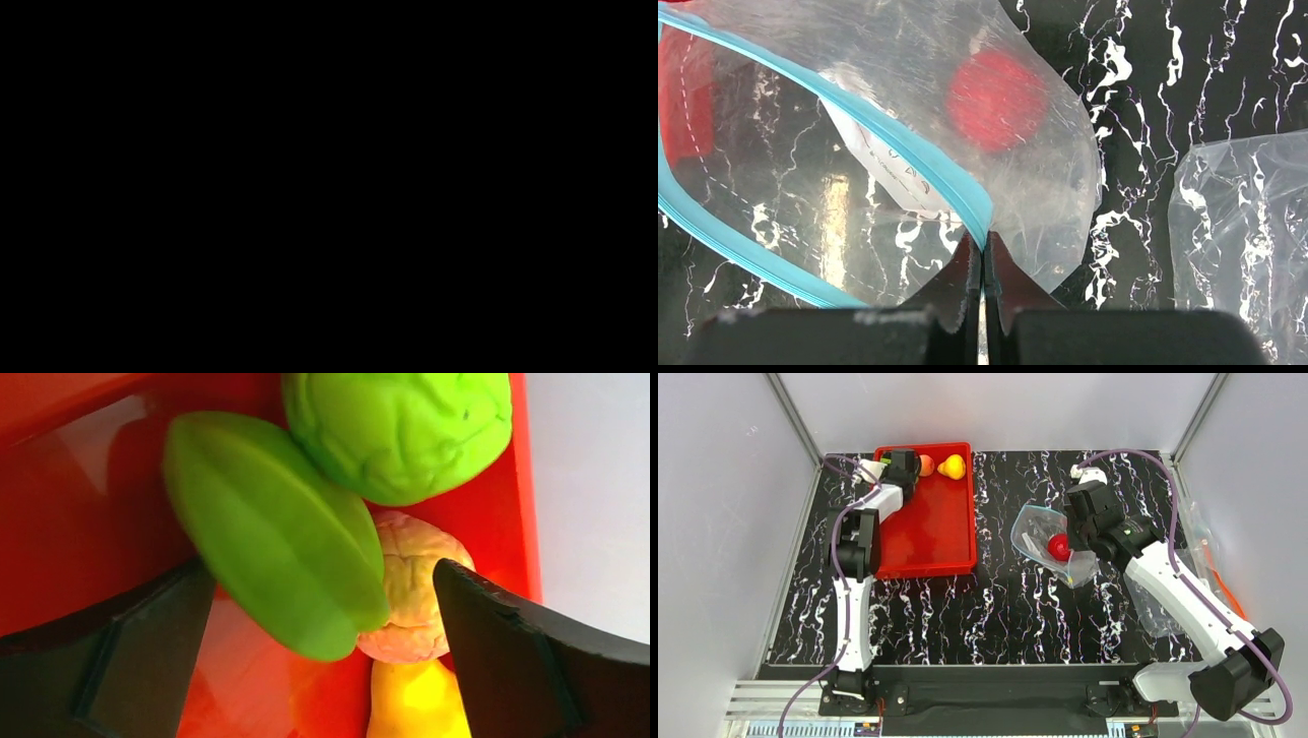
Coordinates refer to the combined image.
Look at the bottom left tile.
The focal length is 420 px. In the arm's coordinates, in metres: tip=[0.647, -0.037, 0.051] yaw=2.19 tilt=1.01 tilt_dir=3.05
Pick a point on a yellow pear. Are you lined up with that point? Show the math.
Yellow pear: pixel (417, 719)
Where the gripper would land if lowered vertically: (264, 555)
Error right in the image ≈ 0.070 m
Error up in the image ≈ -0.093 m
Image right, in the arm's axes = (cos(yaw), sin(yaw)) = (cos(2.19), sin(2.19)) = (-0.580, 0.814)
Image up, in the arm's axes = (-sin(yaw), cos(yaw)) = (-0.814, -0.580)
Move = error right * image right + error up * image up = 0.070 * (-0.580, 0.814) + (-0.093) * (-0.814, -0.580) = (0.035, 0.111) m
Target = tip + move = (0.647, -0.037) + (0.035, 0.111) = (0.682, 0.074) m
Length of the move = sqrt(0.035^2 + 0.111^2) = 0.116 m
Lined up (within 0.02 m)? 0.116 >= 0.02, so no
